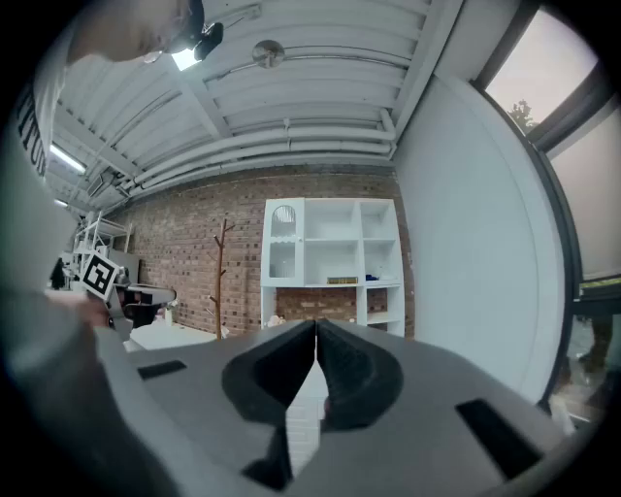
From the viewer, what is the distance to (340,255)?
4.042 feet

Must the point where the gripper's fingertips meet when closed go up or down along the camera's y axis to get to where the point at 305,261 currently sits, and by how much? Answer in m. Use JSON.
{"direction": "down", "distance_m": 0.050}

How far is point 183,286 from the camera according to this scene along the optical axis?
1.268m

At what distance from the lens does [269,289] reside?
1080 millimetres

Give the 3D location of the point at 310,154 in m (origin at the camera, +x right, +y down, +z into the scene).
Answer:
(-0.055, -0.961, 1.382)

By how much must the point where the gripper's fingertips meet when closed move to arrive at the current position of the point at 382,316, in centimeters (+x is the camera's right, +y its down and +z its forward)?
(51.6, 47.7, 88.1)

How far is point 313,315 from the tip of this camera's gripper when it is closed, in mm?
1231

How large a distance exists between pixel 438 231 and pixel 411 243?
38.1cm

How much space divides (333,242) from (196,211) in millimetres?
1654

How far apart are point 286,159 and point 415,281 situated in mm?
1879

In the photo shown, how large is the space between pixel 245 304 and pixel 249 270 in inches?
12.66

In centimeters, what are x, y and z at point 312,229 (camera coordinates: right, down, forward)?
(-2.1, -15.1, 127.7)

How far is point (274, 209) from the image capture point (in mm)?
1065

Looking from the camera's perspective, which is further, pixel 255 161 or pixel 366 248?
pixel 255 161

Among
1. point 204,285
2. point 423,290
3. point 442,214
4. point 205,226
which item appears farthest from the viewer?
point 205,226

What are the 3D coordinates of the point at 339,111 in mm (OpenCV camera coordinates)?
(252, -1438, 1210)

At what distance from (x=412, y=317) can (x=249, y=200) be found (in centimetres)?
204.6

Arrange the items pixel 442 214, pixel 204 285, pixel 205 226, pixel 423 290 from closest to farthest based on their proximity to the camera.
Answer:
pixel 442 214, pixel 423 290, pixel 204 285, pixel 205 226

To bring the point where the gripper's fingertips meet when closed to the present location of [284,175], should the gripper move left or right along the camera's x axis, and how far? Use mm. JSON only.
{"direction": "left", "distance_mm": 331}

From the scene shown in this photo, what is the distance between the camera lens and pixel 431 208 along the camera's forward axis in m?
0.998

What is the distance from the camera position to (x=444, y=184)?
814 mm

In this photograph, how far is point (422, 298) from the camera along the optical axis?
1.107 m

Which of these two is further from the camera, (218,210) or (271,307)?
(218,210)

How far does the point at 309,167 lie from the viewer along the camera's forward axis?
60.17 inches

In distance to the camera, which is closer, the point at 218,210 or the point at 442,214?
the point at 442,214

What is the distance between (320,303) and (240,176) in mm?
1662

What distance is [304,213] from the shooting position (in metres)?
1.048
